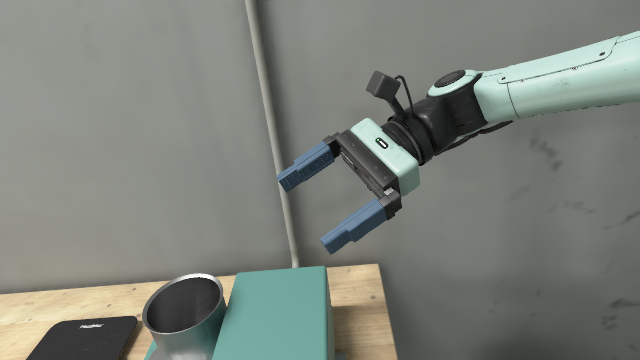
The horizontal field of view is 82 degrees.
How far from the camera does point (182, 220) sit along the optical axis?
2.411 ft

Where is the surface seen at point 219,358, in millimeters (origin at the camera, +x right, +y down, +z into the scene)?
(-127, 226, 468)

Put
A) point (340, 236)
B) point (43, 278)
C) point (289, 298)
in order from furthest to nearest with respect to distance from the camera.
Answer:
1. point (43, 278)
2. point (289, 298)
3. point (340, 236)

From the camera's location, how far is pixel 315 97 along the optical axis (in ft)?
2.024

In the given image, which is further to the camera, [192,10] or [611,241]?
[611,241]

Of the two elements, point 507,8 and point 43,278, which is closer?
point 507,8

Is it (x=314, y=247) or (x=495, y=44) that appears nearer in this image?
(x=495, y=44)

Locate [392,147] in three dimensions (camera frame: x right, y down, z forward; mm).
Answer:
(81, -36, 411)

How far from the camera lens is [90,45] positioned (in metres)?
0.579

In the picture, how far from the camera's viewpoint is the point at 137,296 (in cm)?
77.2

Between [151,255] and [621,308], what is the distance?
1.057 metres

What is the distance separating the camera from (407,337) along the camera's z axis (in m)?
0.896

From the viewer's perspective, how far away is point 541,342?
2.963 ft

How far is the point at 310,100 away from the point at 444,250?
42.0cm

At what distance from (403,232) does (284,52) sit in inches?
16.33

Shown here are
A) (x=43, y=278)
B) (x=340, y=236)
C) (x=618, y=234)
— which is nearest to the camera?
(x=340, y=236)

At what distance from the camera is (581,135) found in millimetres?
648

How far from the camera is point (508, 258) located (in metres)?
0.779

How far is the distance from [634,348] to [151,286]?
3.805 ft

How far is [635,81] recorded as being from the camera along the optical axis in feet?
0.977

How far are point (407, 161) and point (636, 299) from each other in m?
0.813

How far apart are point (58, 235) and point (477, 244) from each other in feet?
2.813

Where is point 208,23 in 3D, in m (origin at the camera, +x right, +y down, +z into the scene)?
(-0.170, -0.238, 0.563)
